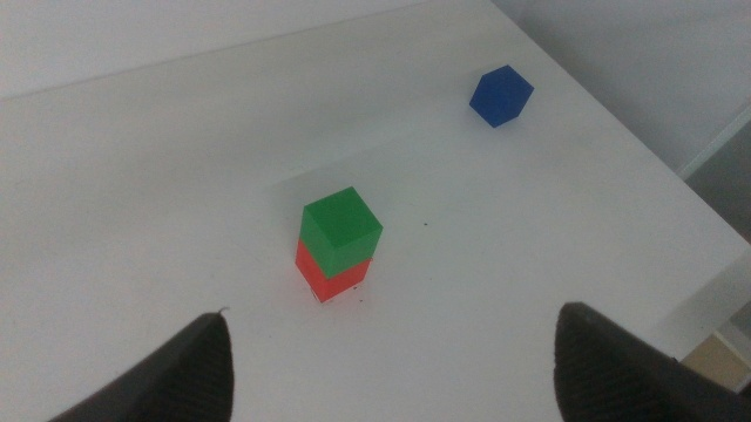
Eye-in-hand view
**Estimate how much forward motion is left before the fingertips draw even with the green cube at column 340, row 230. Use a full sentence.**
To be level with the green cube at column 340, row 230, the gripper must still advance 30.7 cm.

**What direction, left or right, puts the gripper in line with the green cube at column 340, row 230? Use a full sentence.**
The lateral correction needed for the green cube at column 340, row 230 is to the left.

